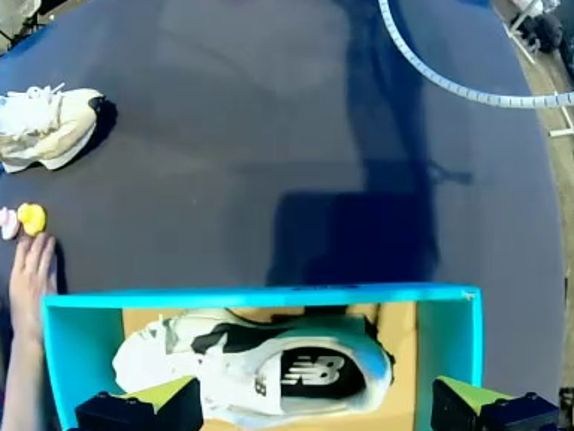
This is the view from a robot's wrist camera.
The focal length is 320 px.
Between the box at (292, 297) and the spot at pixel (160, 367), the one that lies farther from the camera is the spot at pixel (160, 367).
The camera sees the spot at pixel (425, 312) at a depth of 29.8 cm.
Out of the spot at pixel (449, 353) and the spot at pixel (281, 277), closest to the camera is the spot at pixel (449, 353).
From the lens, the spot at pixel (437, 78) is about 37.2 cm away.
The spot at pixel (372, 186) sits 35.5 cm from the camera.
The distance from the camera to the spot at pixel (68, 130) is 36.4 cm.
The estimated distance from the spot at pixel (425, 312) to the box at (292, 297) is 17.7 cm.
